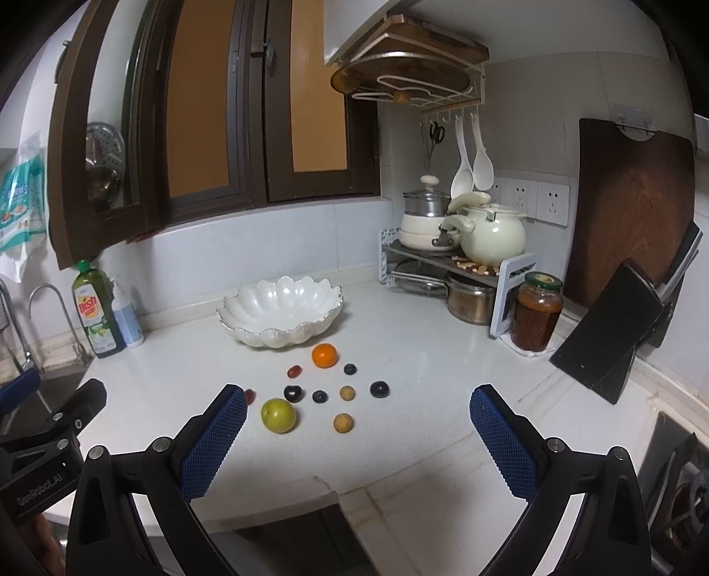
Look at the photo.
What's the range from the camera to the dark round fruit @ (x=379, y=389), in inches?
approx. 15.5 inches
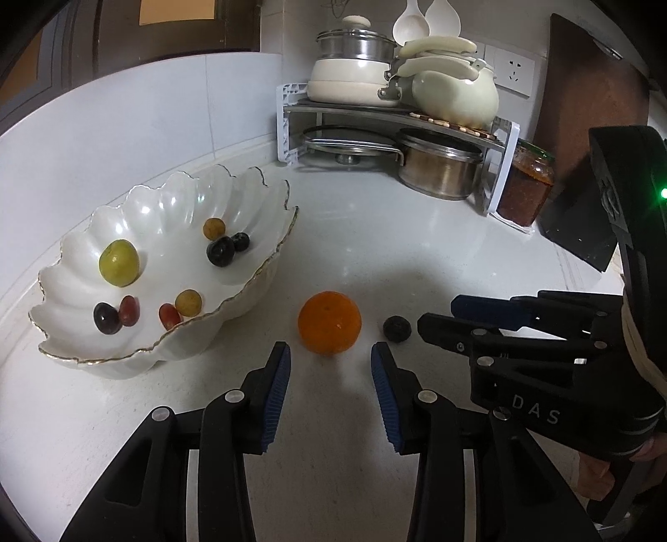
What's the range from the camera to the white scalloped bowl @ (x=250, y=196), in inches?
approx. 10.4 inches
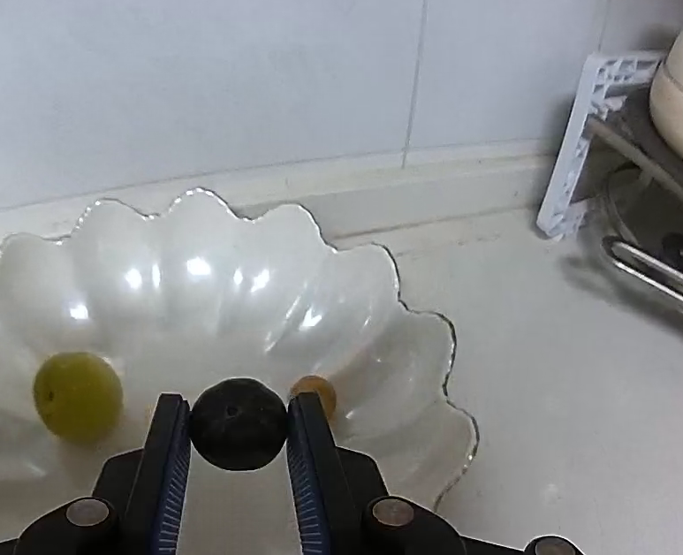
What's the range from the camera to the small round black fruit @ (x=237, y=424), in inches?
approx. 4.4 inches
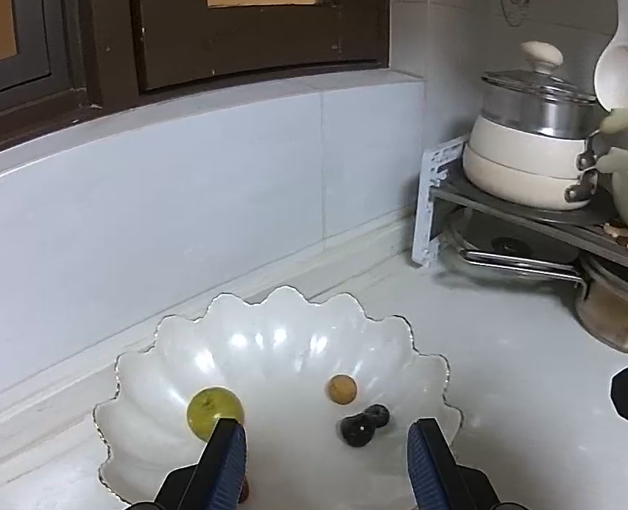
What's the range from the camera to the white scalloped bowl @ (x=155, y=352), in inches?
approx. 15.5 inches
